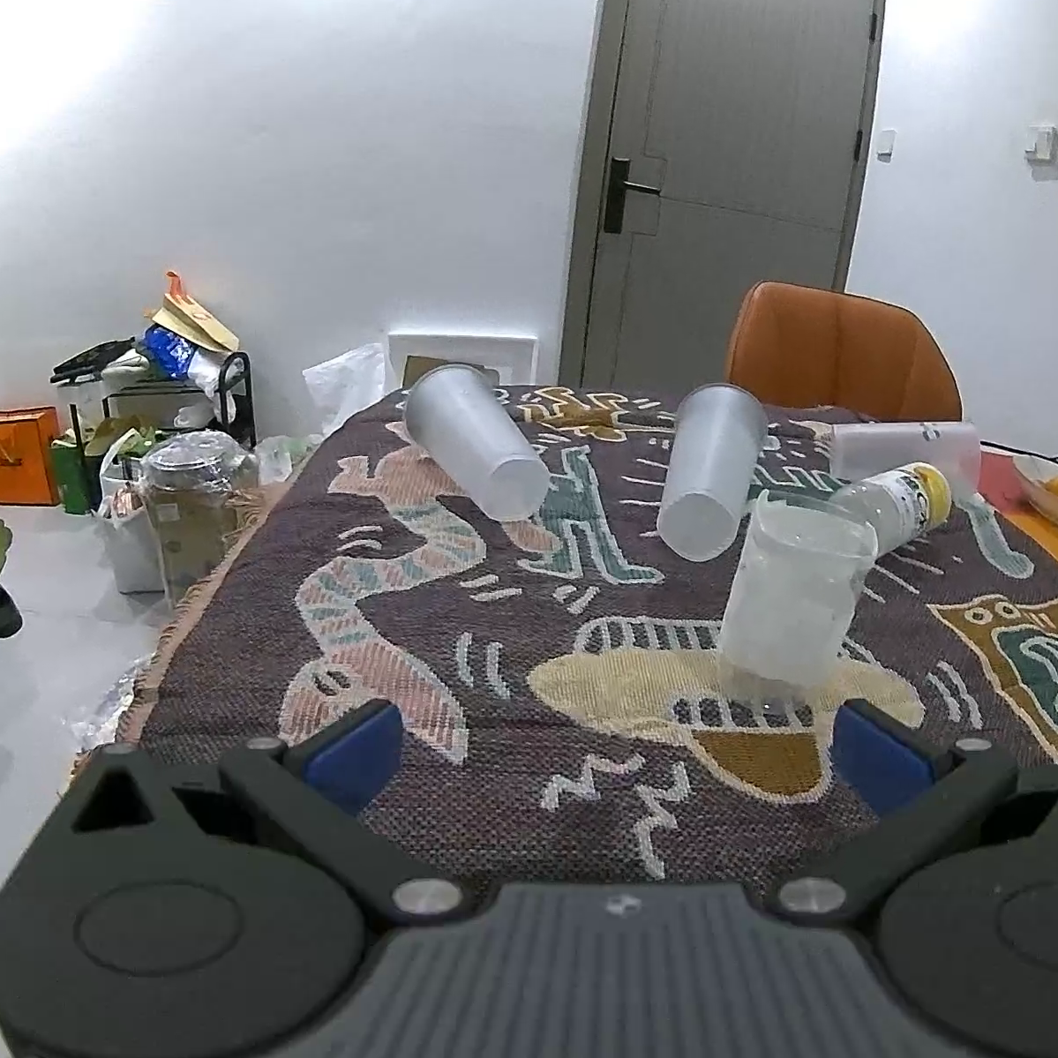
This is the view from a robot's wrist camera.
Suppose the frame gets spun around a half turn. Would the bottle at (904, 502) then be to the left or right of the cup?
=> Left
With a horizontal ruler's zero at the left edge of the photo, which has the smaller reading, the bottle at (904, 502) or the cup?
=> The cup
